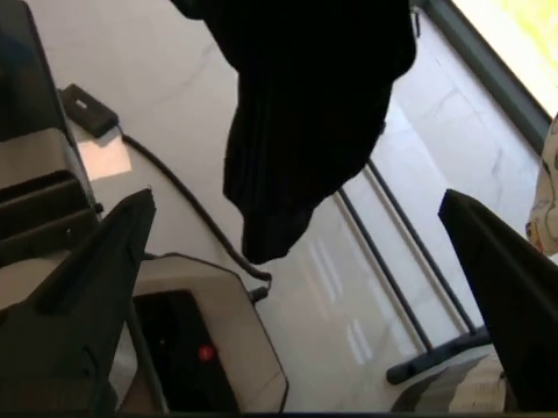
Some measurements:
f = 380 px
### What's the range from the camera to the point at x=390, y=266?
1.155 meters

### What's the range from the camera to the point at x=64, y=56?
1.305 meters

### What's the range from the camera to the point at x=496, y=155?
1.383 meters

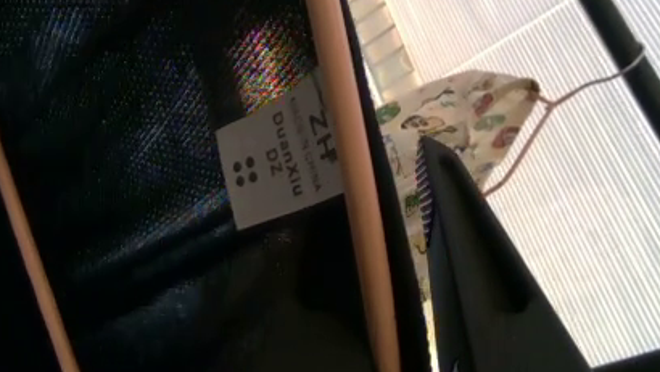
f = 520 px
### What's the range from the camera to the point at x=602, y=227?
0.985 meters

### What's the range from the camera to the point at x=562, y=256?
1.009 meters

### What's the range from the camera to the point at x=131, y=13?
0.140 meters

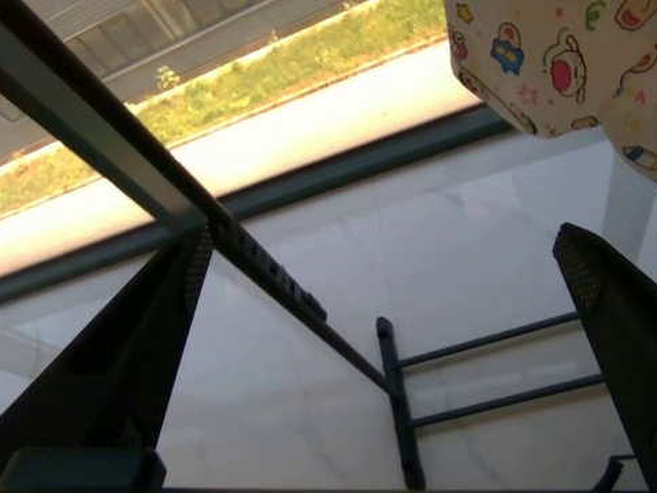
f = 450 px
### What's the range from the camera to the point at x=464, y=410?
0.998 meters

### What's the range from the camera to the point at x=556, y=377?
0.969 meters

### What's the range from the camera to the point at x=546, y=241?
1.104 meters

